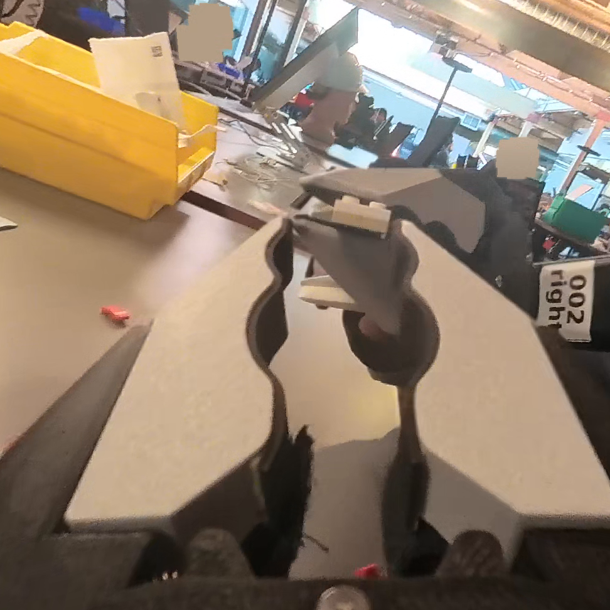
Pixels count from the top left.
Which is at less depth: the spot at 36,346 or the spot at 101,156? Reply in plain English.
Of the two, the spot at 36,346 and the spot at 101,156, the one nearest the camera is the spot at 36,346.
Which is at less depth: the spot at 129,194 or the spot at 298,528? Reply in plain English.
Of the two, the spot at 129,194 and the spot at 298,528, the one nearest the camera is the spot at 298,528.
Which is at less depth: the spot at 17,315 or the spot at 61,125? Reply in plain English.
Of the two, the spot at 17,315 and the spot at 61,125, the one nearest the camera is the spot at 17,315.
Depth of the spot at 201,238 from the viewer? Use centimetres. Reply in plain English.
From the lens, the spot at 201,238 is about 52.7 cm away.
